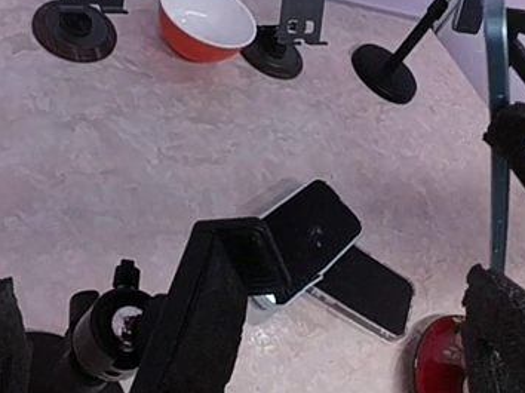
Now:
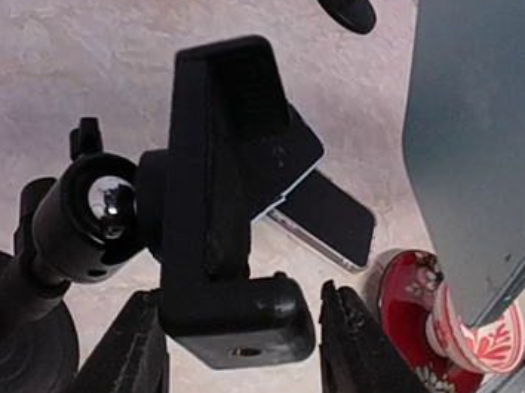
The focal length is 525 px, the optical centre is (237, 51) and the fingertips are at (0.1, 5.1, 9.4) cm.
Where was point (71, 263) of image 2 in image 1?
[99, 365]
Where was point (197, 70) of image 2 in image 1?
[204, 241]
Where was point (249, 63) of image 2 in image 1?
[246, 239]
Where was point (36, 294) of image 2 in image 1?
[81, 383]
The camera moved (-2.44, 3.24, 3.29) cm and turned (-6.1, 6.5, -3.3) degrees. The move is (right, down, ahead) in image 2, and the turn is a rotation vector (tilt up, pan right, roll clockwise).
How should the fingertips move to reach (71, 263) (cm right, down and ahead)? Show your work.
Match in image 1: (99, 365)
Lens distortion: too large to triangulate
Depth by eye ≈ 12.1 cm
Right of the camera ≈ -4.2 cm
Down from the camera ≈ 5.4 cm
From the fingertips = (right, down, depth) - fingertips = (-4.2, 5.4, 12.1) - (0.1, 5.1, 9.4) = (-4.3, 0.3, 2.7) cm
Between the fingers? no
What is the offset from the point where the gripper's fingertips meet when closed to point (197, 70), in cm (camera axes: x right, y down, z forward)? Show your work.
Match in image 1: (204, 241)
Lens distortion: too large to triangulate
Depth by eye ≈ 12.4 cm
Right of the camera = (x - centre x) × depth / focal length = (197 - 237) × 12.4 / 525 = -0.9 cm
Down from the camera = (y - centre y) × depth / focal length = (70 - 51) × 12.4 / 525 = 0.4 cm
From the fingertips = (right, down, depth) - fingertips = (-0.9, 0.4, 12.4) - (0.1, 5.1, 9.4) = (-1.0, -4.7, 3.0) cm
Between the fingers? no
